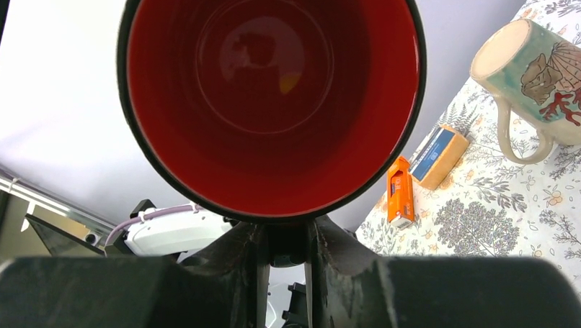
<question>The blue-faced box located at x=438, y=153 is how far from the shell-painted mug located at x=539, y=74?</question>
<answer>Roughly 0.236m.</answer>
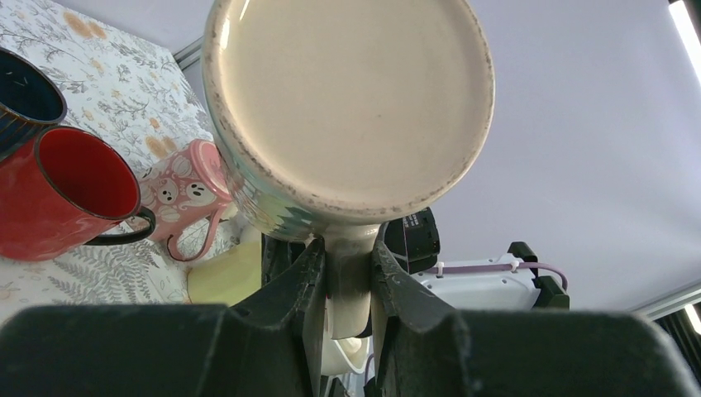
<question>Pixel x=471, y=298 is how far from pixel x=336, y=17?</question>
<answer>Roughly 0.384m.</answer>
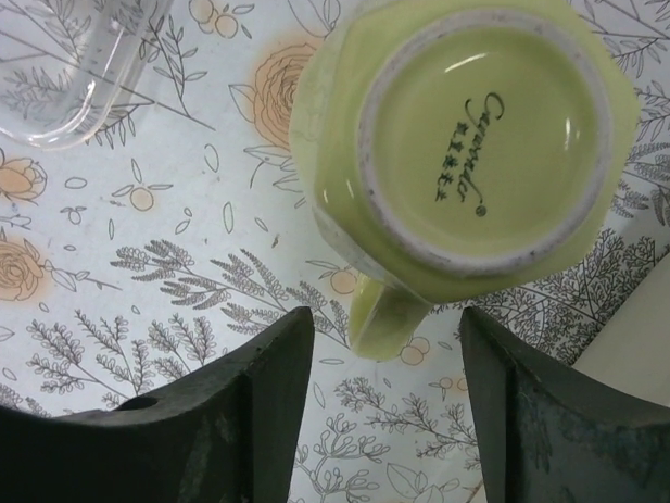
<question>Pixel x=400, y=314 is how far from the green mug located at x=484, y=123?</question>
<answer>Roughly 0.069m.</answer>
